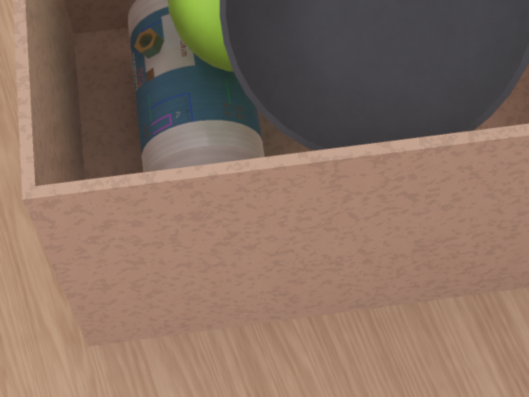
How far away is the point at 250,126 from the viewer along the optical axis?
1.922ft

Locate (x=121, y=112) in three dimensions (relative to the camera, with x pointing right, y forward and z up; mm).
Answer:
(-82, 650, 49)

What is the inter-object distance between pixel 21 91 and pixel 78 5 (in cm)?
20.2

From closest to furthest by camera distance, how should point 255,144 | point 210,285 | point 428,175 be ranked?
1. point 428,175
2. point 210,285
3. point 255,144

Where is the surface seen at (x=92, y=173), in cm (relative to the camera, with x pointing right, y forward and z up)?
(-9.5, 63.2, 1.4)

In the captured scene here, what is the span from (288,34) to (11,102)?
203mm

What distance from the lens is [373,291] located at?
576mm

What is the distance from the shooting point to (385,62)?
20.57 inches

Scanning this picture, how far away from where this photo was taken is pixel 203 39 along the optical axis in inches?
21.48

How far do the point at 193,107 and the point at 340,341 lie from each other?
0.143 m

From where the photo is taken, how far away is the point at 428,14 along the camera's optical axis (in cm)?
51.6

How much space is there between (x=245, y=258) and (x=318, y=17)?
117mm

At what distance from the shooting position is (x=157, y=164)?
1.883 feet

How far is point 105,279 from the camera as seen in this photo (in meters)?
0.517

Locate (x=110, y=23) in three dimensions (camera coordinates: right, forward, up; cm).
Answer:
(-9.1, 67.0, 10.3)

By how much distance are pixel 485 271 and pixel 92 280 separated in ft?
0.649

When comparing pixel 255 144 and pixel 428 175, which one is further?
pixel 255 144

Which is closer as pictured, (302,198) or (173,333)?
(302,198)

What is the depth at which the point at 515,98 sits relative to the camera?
0.651 meters

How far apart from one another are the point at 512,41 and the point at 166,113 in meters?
0.181

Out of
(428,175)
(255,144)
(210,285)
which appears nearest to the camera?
(428,175)

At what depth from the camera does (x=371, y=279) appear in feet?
1.843

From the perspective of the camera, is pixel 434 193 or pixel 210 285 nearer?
pixel 434 193
